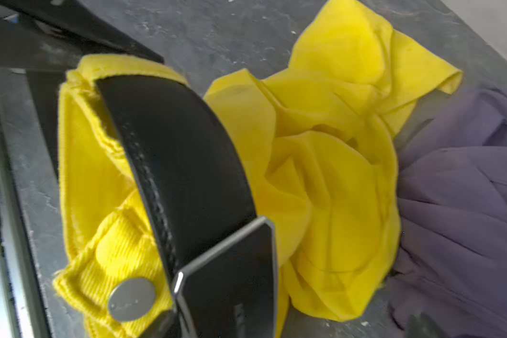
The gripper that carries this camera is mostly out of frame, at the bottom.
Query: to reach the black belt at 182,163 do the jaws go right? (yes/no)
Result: no
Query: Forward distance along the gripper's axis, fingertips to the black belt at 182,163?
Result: 33 mm
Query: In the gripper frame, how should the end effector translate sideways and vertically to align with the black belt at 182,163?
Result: left: 40 mm, up: 32 mm
